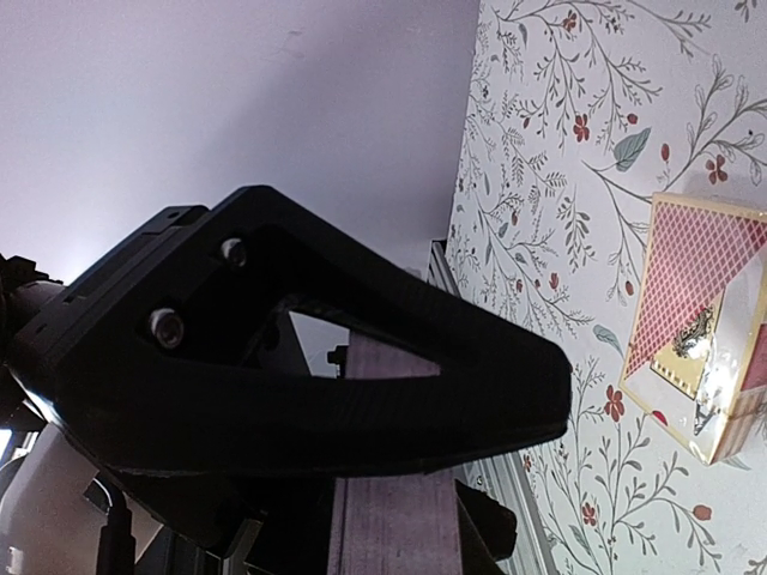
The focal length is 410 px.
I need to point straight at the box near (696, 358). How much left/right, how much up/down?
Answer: Right 113 mm, up 12 mm
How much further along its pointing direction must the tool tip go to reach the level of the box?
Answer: 33 mm
